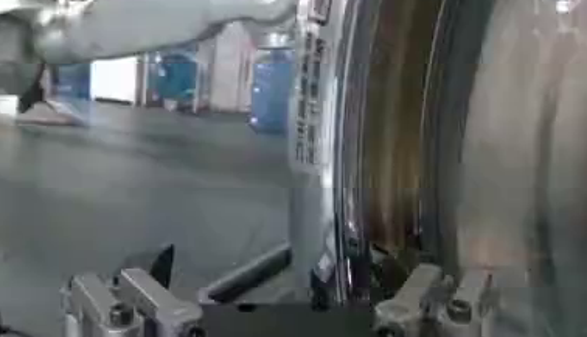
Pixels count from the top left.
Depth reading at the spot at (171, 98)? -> It's 250 cm away.
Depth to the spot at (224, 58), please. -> Somewhere near 262 cm.
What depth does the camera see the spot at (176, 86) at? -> Somewhere near 249 cm.
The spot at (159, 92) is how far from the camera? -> Estimated at 248 cm.
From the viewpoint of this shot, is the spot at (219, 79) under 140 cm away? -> Nope.
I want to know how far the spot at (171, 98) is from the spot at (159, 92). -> They're about 7 cm apart.
